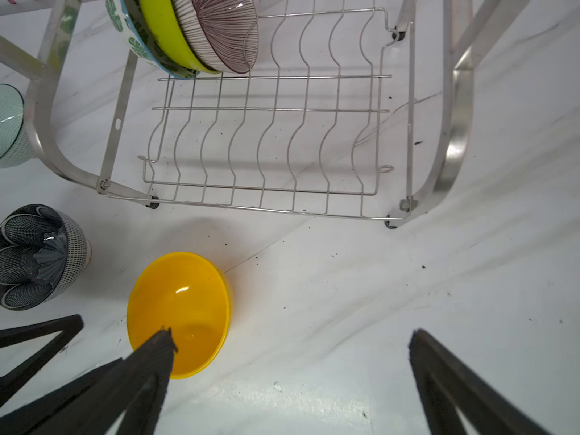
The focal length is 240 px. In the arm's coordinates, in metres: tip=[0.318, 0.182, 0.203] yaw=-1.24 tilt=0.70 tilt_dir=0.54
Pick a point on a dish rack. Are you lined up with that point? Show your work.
Dish rack: pixel (281, 138)
Going straight down, the gripper lands at: (315, 290)
Error right in the picture ~ -0.037 m
Error up in the picture ~ 0.178 m
Picture right, in the arm's axes = (cos(yaw), sin(yaw)) = (cos(-1.24), sin(-1.24)) = (0.325, -0.946)
Picture up, in the arm's axes = (-sin(yaw), cos(yaw)) = (0.946, 0.325)
Move = error right * picture right + error up * picture up = -0.037 * (0.325, -0.946) + 0.178 * (0.946, 0.325) = (0.156, 0.093) m
Target = tip + move = (0.318, 0.182) + (0.156, 0.093) = (0.474, 0.275) m
Distance to move = sqrt(0.156**2 + 0.093**2) = 0.182 m
Lined up (within 0.02 m)? 0.182 >= 0.02, so no
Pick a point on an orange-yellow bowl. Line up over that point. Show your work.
Orange-yellow bowl: pixel (182, 290)
Going straight down, the gripper lands at: (315, 290)
Error right in the picture ~ -0.159 m
Error up in the picture ~ 0.000 m
Picture right, in the arm's axes = (cos(yaw), sin(yaw)) = (cos(-1.24), sin(-1.24)) = (0.325, -0.946)
Picture up, in the arm's axes = (-sin(yaw), cos(yaw)) = (0.946, 0.325)
Move = error right * picture right + error up * picture up = -0.159 * (0.325, -0.946) + 0.000 * (0.946, 0.325) = (-0.052, 0.150) m
Target = tip + move = (0.318, 0.182) + (-0.052, 0.150) = (0.266, 0.332) m
Distance to move = sqrt((-0.052)**2 + 0.150**2) = 0.159 m
Lined up before the move (within 0.02 m)? 0.159 >= 0.02, so no
